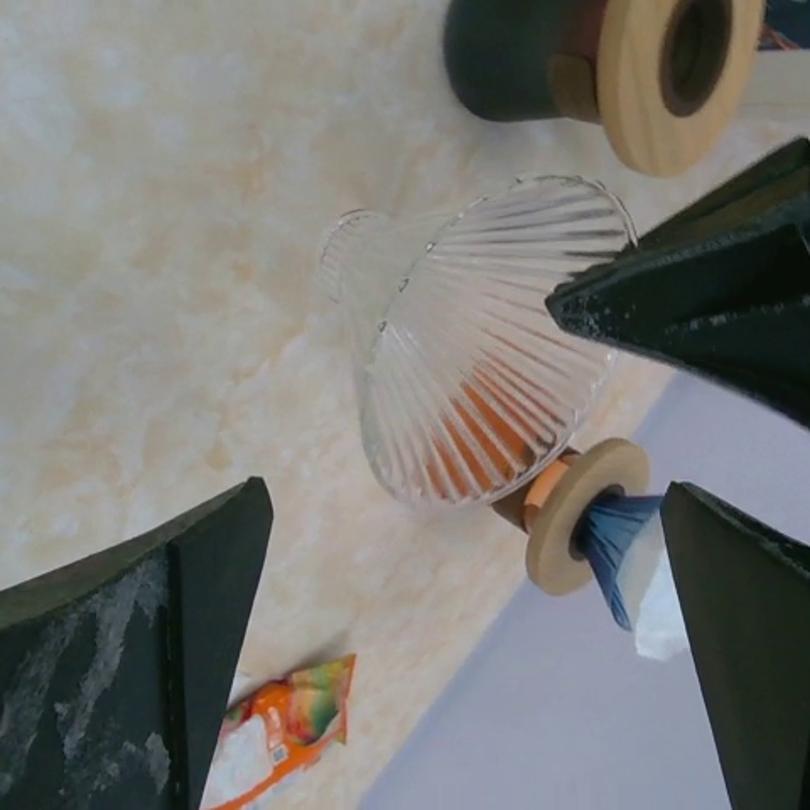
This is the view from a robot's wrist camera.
Which side of the fingers is the snack bag near (277, 733) on, and how far over?
[a] 0.150 m to the right
[b] 0.150 m to the left
Answer: [b]
Along the tool's pointing axis, how far past the tip is the snack bag near (277, 733)?
[a] 0.051 m
[b] 0.076 m
Answer: [a]
